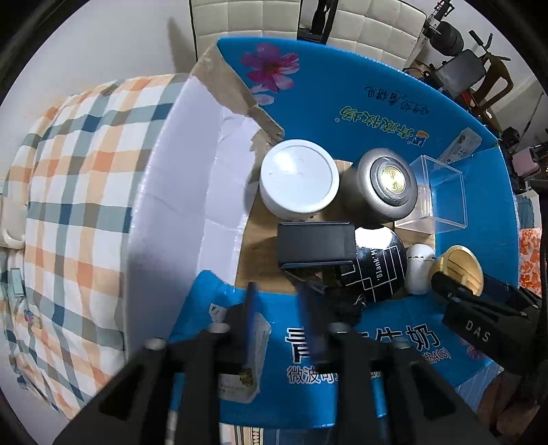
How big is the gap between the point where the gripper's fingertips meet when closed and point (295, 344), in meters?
0.05

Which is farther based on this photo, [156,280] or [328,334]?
[156,280]

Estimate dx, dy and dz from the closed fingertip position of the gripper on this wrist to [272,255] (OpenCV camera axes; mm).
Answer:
(-3, -14, 62)

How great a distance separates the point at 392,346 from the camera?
0.210 feet

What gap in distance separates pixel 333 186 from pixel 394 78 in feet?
0.39

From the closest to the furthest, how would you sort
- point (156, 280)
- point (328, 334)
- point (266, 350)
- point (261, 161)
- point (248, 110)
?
point (328, 334)
point (156, 280)
point (266, 350)
point (248, 110)
point (261, 161)

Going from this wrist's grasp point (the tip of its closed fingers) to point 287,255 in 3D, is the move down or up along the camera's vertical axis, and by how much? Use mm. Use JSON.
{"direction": "up", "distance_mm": 20}

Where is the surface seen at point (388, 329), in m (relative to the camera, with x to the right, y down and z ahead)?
(0.101, 0.086, 0.153)

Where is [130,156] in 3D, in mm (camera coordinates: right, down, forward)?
(-178, -94, 200)

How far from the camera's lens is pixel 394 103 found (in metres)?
0.14

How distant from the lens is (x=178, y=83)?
8.70 inches

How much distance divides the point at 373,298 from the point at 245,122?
0.658 feet

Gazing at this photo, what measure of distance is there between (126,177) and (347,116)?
250 millimetres

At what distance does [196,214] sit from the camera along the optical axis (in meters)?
0.15

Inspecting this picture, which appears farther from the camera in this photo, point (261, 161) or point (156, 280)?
point (261, 161)

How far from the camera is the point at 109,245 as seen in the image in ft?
0.60

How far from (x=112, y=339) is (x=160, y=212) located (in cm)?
19.4

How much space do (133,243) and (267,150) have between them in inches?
6.24

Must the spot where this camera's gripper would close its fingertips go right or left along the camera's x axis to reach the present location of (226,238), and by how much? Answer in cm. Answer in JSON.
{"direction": "left", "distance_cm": 4.3}

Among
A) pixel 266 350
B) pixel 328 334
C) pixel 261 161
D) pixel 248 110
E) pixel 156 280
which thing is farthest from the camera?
pixel 261 161

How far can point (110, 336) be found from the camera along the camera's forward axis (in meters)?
0.17

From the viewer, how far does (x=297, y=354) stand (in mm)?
126

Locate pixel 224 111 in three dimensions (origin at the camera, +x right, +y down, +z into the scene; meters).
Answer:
(-0.043, -0.101, 0.151)

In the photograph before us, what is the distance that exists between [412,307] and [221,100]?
0.875 ft

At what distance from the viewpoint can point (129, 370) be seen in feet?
0.15

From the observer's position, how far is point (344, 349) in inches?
2.54
